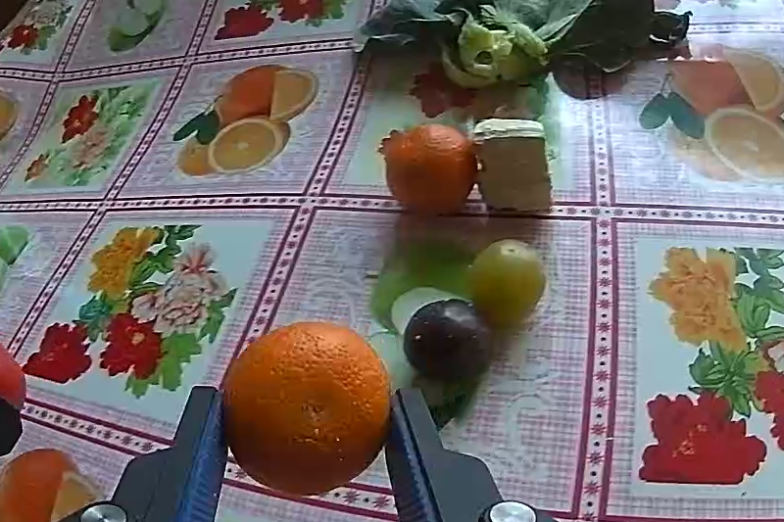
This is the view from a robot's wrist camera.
If the orange seen at (305, 399) is to end up where the green fruit seen at (507, 275) is now, must it go left or right in the camera view?

Right.

In a horizontally flipped copy of this photo, which side of the orange seen at (305, 399) would the green fruit seen at (507, 275) be on: left or right?

Left.

